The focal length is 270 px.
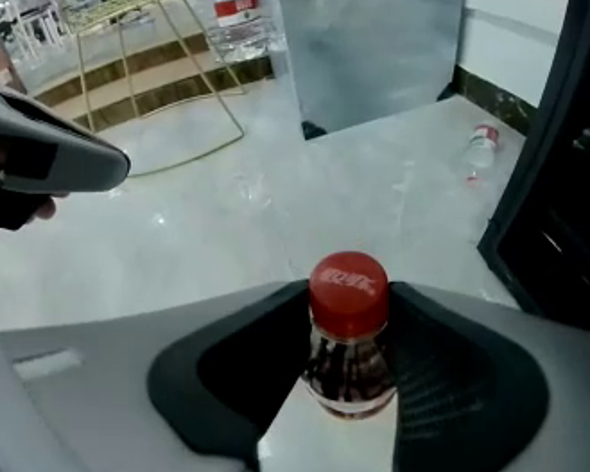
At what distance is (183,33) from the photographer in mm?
1119

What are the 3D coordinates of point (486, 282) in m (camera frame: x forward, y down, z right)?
(0.420, 0.101, 0.328)

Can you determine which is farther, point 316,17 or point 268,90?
point 268,90

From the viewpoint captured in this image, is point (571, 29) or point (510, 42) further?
point (510, 42)

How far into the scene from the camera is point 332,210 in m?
0.585

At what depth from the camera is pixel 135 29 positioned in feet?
4.080

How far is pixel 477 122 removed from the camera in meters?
0.640

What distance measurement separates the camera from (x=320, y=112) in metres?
0.680

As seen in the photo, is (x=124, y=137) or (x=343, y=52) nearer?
(x=343, y=52)

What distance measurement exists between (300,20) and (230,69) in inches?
24.38

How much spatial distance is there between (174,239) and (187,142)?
15.37 inches

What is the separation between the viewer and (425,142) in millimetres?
642

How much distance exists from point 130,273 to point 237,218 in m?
0.270

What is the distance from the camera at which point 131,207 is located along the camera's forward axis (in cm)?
72.1

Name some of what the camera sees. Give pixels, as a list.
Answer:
- soda bottle [350, 361]

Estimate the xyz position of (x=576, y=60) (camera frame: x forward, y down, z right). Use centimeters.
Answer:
(13.1, -14.4, 25.7)

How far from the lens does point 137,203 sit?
2.376ft

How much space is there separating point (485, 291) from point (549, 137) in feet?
0.966
